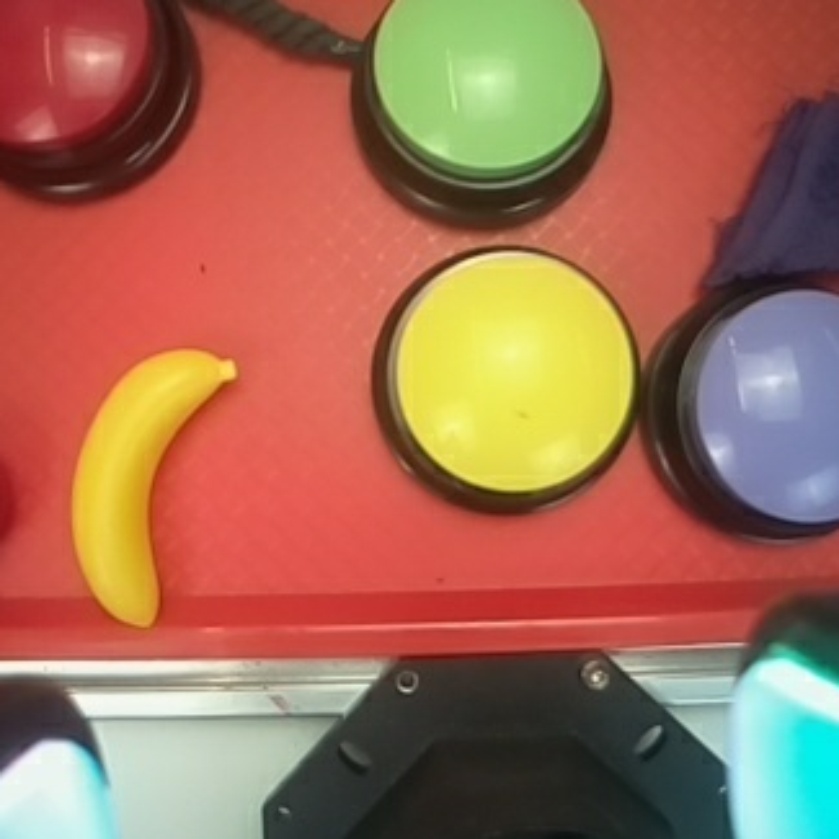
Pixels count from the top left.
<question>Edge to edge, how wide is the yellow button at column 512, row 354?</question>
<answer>2.8 inches</answer>
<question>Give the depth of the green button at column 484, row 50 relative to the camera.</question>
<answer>9.9 inches</answer>
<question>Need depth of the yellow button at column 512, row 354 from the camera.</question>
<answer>9.7 inches</answer>
